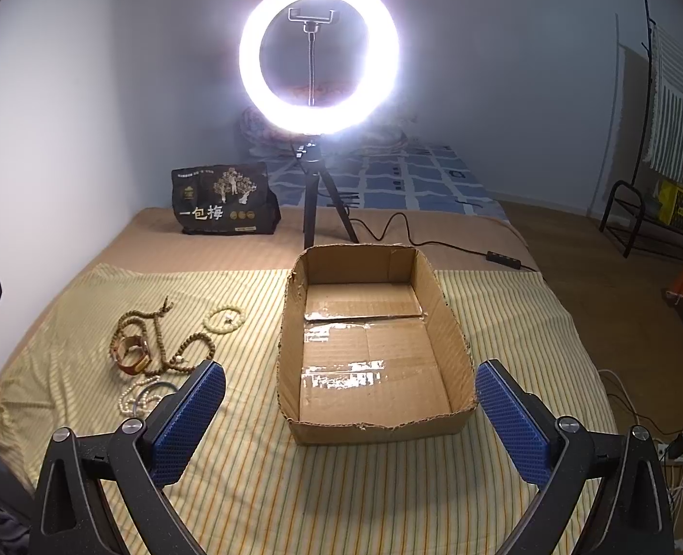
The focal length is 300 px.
less depth (point <206, 136> vs point <308, 444>):
Point <308, 444>.
point <254, 90> → point <206, 136> length:
70 cm.
depth to point <457, 44>:
114 cm.
deeper of point <467, 329> and point <215, 458>:
Point <467, 329>.
